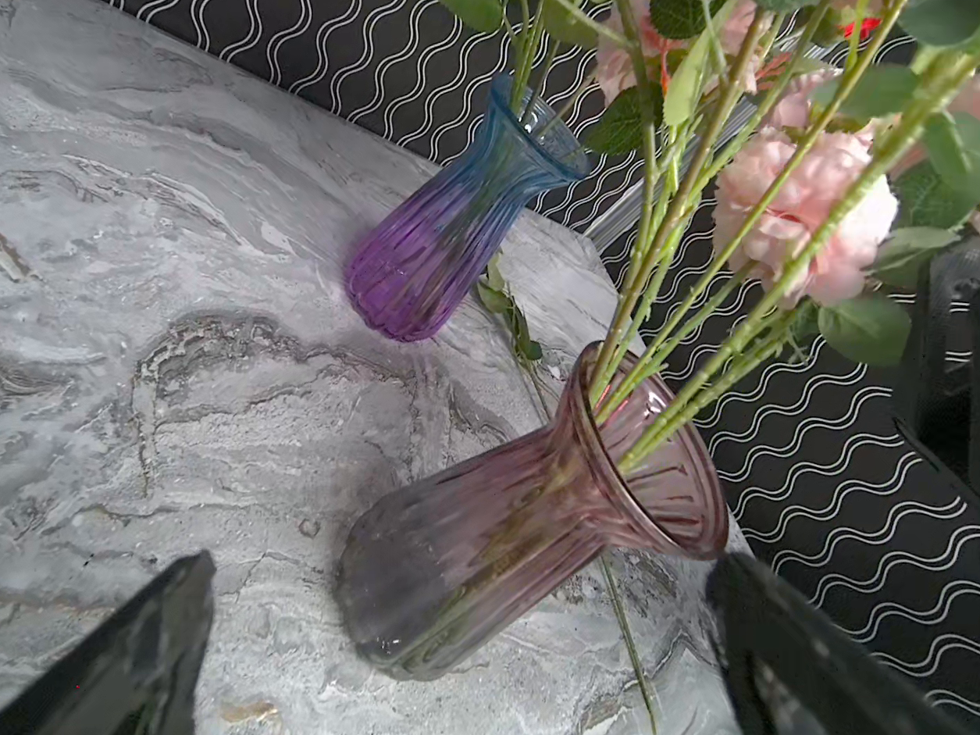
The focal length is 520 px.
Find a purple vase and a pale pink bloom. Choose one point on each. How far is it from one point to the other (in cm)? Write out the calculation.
Purple vase: at (466, 544), depth ≈ 26.7 cm
Pale pink bloom: at (820, 183), depth ≈ 20.5 cm
Gap in the image plane ≈ 21.3 cm
Depth gap = 26.7 - 20.5 = 6.2 cm
Distance = sqrt(gap in the image plane^2 + depth gap^2) = sqrt(21.3^2 + 6.2^2) = 22.2 cm
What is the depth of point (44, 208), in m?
0.34
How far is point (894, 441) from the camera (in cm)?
63.8
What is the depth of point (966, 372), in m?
0.21
